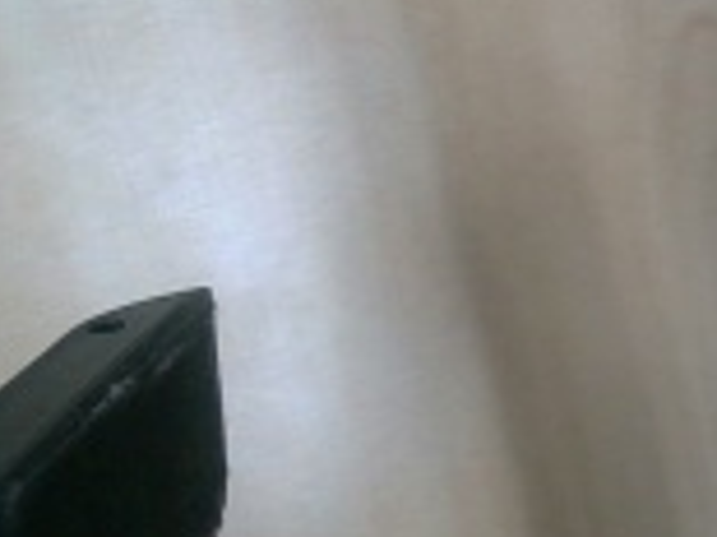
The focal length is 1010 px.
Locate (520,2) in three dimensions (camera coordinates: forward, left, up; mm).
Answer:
(158, -26, 42)

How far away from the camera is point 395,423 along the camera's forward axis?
16.7cm

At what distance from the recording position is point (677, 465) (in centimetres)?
16.3

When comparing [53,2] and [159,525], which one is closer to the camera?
[159,525]

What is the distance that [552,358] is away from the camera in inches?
6.42

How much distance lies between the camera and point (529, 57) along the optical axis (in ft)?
0.519

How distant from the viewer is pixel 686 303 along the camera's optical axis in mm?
159

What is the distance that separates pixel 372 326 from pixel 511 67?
47 mm

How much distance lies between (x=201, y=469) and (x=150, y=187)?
0.266 ft

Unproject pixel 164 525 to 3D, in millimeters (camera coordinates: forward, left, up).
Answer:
(87, 16, -22)

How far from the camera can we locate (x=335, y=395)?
0.551 feet

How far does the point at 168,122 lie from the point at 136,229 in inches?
0.70

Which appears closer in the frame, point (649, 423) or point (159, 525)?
point (159, 525)

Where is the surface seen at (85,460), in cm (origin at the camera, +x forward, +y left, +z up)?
(7.6, 1.9, -1.4)

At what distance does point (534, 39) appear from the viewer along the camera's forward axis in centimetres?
15.8

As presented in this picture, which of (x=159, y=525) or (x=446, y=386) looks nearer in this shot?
(x=159, y=525)

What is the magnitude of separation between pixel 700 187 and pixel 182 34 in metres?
0.085

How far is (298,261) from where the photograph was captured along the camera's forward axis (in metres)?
0.166

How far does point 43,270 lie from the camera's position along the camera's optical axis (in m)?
0.171

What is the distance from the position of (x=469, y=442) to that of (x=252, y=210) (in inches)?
2.03
